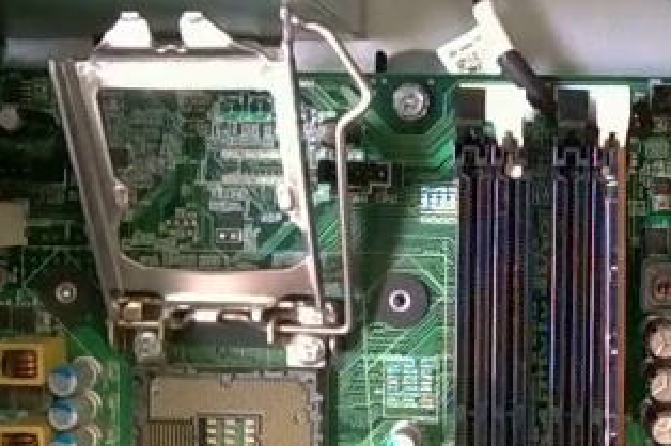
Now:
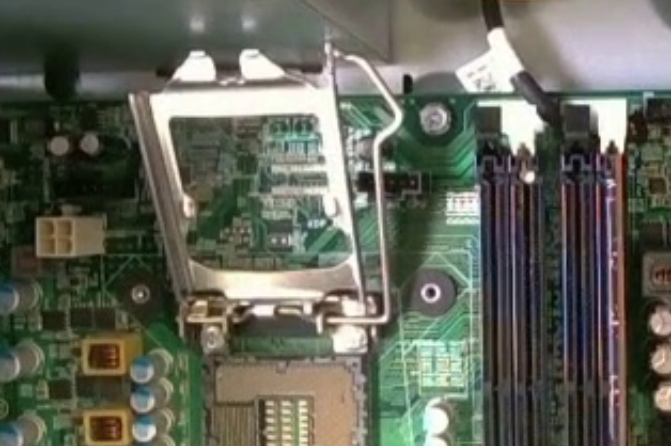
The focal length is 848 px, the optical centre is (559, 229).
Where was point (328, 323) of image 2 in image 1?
[280, 332]
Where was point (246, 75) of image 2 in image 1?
[188, 42]
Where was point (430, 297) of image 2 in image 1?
[399, 306]
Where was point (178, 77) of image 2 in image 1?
[107, 42]
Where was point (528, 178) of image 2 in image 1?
[515, 172]
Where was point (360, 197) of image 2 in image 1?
[320, 189]
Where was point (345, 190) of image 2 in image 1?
[301, 180]
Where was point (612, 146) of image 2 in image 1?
[612, 139]
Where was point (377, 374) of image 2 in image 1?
[335, 392]
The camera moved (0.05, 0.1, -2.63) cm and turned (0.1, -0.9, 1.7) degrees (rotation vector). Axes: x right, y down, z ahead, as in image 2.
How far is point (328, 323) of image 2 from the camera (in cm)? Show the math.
In image 1: (280, 332)
Lens distortion: small
Corrected for the turn = (280, 332) rotated by (-0.1, 0.9, -1.7) degrees = (298, 341)
Shift in x = 298 − 328 = -30 px
Pixels from centre = 298 − 559 = -261 px
Depth = (focal length × move right − pixels from centre × move ahead) / shift = (848 × 0.05 − (-261) × (-2.63)) / (-30) = (42.4 − 686.43) / (-30) = -644.03 / (-30) = 21.5 cm
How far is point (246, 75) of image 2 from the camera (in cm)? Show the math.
In image 1: (188, 42)
Lens distortion: small
Corrected for the turn = (188, 42) rotated by (-0.1, 0.9, -1.7) degrees = (199, 56)
Shift in x = 199 − 246 = -47 px
Pixels from centre = 199 − 559 = -360 px
Depth = (focal length × move right − pixels from centre × move ahead) / shift = (848 × 0.05 − (-360) × (-2.63)) / (-47) = (42.4 − 946.8) / (-47) = -904.4 / (-47) = 19.2 cm
